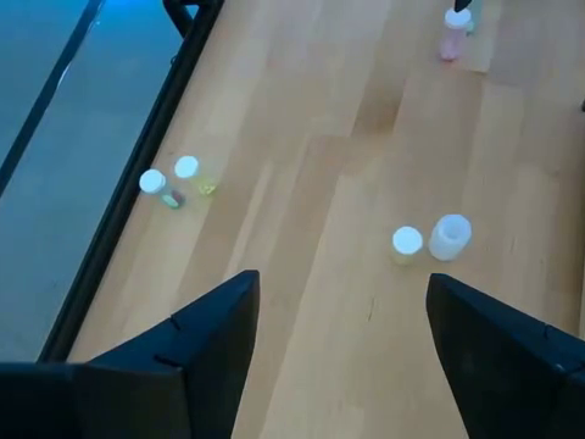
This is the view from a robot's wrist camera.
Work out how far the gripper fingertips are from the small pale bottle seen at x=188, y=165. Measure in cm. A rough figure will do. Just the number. 36
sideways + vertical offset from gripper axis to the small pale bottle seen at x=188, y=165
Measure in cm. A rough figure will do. 14 to the left, then 3 down
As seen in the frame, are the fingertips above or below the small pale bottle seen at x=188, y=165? below
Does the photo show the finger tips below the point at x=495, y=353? no
